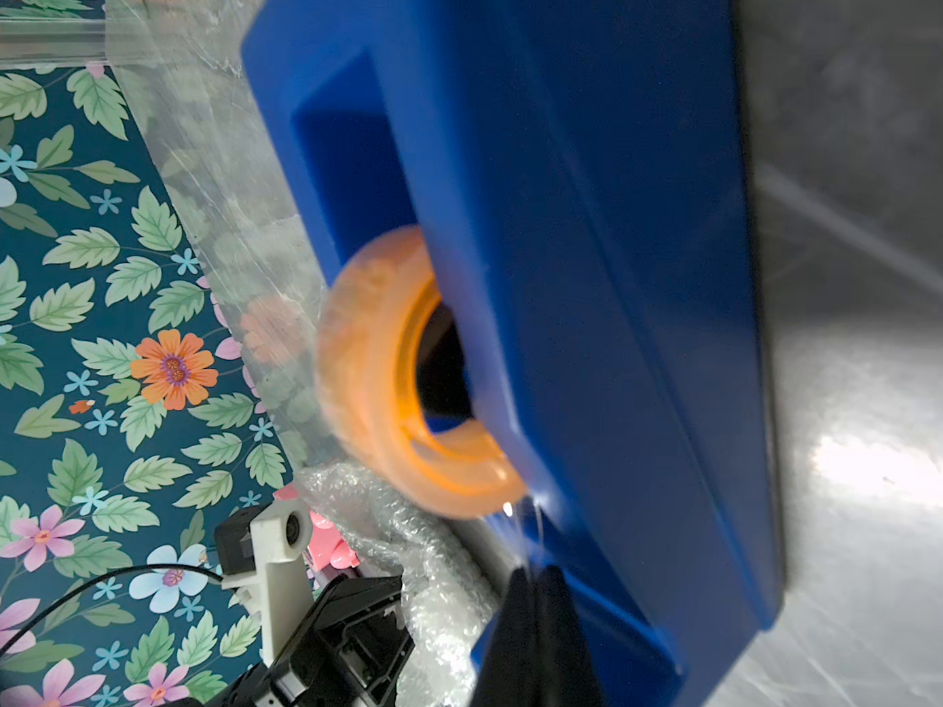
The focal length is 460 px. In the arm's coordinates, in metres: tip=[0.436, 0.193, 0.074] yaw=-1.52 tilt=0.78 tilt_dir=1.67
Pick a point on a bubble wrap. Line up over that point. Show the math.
Bubble wrap: at (401, 538)
Where the gripper would land: (664, 444)
Offset right in the image ≈ -0.152 m
Offset up in the image ≈ -0.160 m
Image right, in the arm's axes = (cos(yaw), sin(yaw)) = (cos(-1.52), sin(-1.52)) = (0.051, -0.999)
Image up, in the arm's axes = (-sin(yaw), cos(yaw)) = (0.999, 0.051)
Move = offset right * image right + offset up * image up = -0.152 * (0.051, -0.999) + (-0.160) * (0.999, 0.051) = (-0.168, 0.144) m
Goal = tip + move = (0.436, 0.193) + (-0.168, 0.144) = (0.268, 0.337) m
Length of the move = sqrt((-0.168)^2 + 0.144^2) = 0.221 m
Lined up before the move (within 0.02 m)? 0.221 >= 0.02, so no
